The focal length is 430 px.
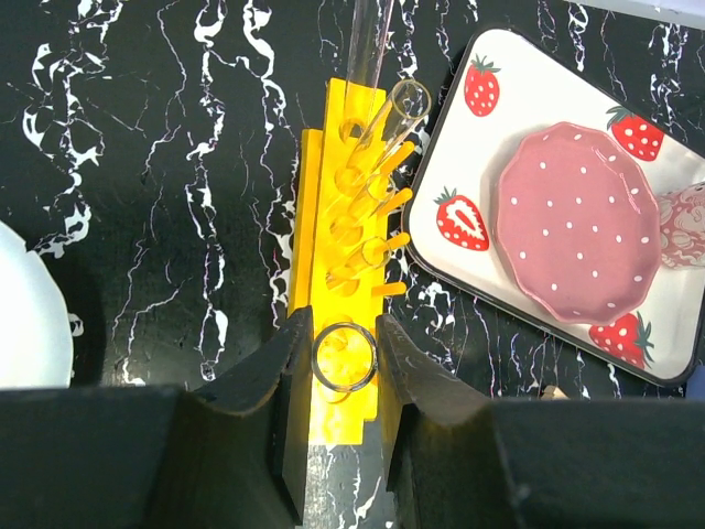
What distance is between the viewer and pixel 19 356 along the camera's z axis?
0.866 feet

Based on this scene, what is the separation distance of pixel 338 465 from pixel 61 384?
0.672 ft

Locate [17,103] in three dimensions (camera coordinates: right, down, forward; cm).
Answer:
(-24.2, -11.9, 30.5)

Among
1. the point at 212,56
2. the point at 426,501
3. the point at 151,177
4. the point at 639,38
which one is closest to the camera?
the point at 426,501

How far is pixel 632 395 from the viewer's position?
1.420 feet

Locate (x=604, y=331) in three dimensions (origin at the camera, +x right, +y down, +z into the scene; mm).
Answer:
(250, 63, 426)

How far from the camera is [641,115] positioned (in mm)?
460

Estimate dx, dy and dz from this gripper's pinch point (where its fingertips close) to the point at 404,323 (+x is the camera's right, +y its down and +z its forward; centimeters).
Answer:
(4.6, 2.8, 22.2)

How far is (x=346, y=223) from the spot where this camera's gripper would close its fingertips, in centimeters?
12.5

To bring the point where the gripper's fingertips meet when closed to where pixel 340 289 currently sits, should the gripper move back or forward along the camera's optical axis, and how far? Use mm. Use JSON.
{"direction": "forward", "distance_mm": 115}

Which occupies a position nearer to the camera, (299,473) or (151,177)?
(299,473)

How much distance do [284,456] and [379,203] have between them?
0.693ft

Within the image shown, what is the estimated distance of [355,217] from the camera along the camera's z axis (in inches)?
10.49

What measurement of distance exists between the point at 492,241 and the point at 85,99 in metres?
0.355

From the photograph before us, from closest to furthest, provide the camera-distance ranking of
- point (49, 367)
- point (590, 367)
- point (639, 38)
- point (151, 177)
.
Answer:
1. point (49, 367)
2. point (151, 177)
3. point (590, 367)
4. point (639, 38)

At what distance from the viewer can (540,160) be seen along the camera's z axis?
0.415m

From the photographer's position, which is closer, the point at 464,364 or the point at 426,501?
the point at 426,501

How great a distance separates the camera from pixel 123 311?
310 millimetres

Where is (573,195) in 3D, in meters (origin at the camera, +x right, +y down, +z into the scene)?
(0.217, -0.072, 0.422)

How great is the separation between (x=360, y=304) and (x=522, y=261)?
0.661ft

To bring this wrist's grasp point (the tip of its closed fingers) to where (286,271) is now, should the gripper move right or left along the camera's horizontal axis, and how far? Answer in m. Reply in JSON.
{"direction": "left", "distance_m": 0.052}

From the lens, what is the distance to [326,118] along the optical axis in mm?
276

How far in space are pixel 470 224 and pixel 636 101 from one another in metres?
0.273

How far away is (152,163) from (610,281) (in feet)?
1.413

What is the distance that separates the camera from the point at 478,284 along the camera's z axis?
38.3 cm

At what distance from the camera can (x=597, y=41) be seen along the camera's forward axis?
1.559ft

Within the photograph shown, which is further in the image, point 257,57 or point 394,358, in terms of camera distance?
point 257,57
